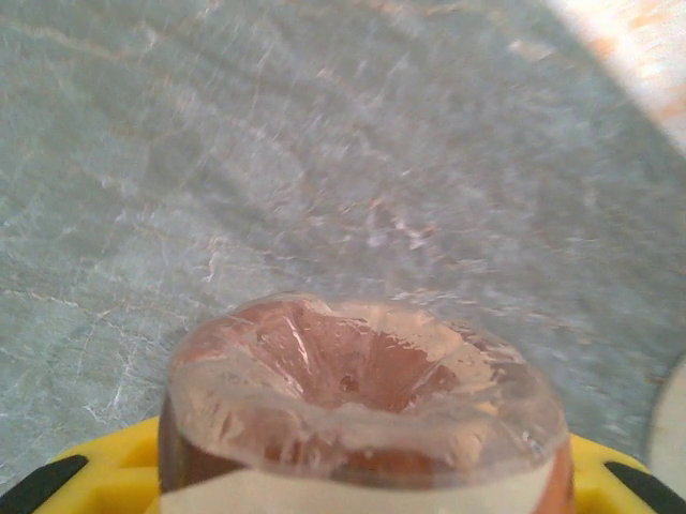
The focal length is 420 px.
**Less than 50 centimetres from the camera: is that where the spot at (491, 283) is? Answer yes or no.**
Yes.

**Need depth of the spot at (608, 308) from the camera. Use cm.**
Approximately 27.0 centimetres.

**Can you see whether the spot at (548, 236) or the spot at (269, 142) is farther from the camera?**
The spot at (548, 236).

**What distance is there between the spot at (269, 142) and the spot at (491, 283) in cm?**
Approximately 14.9 centimetres.

